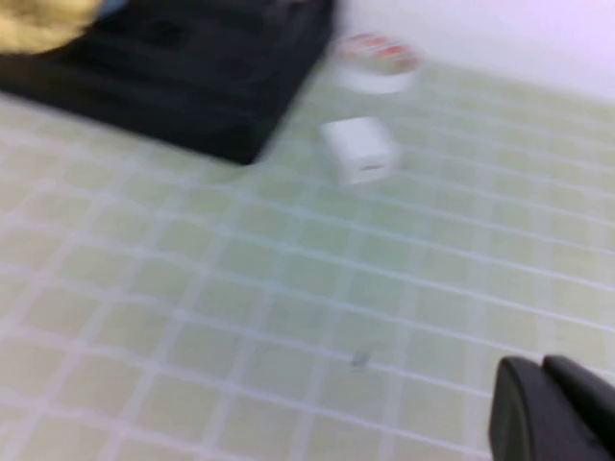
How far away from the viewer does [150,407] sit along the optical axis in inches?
13.02

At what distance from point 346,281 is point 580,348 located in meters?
0.166

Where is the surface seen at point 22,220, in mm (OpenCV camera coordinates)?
(-199, -16, 414)

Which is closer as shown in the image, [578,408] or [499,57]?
[578,408]

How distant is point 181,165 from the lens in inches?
18.79

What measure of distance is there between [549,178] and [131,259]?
1.229 feet

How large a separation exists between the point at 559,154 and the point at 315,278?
0.302 metres

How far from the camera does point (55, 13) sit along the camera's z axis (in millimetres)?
506

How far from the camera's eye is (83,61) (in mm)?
499

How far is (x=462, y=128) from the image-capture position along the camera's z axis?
573mm

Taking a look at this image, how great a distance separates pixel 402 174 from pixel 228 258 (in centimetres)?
18.4

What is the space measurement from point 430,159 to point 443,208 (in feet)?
0.214

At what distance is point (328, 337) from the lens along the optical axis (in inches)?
14.98

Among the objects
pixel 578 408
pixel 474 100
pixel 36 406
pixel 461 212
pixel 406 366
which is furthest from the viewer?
pixel 474 100

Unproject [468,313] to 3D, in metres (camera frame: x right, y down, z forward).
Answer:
(0.114, 0.050, 0.411)

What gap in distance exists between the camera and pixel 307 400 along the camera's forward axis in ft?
1.139

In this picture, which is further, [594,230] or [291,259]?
[594,230]

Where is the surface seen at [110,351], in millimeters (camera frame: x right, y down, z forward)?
(-117, 65, 352)

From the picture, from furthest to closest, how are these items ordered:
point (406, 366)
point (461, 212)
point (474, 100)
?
point (474, 100), point (461, 212), point (406, 366)

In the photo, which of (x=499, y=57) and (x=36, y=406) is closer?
(x=36, y=406)

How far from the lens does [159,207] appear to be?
44.1 cm

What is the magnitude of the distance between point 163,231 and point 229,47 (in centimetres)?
22.1

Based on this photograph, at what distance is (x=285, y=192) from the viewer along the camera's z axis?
47.2 cm
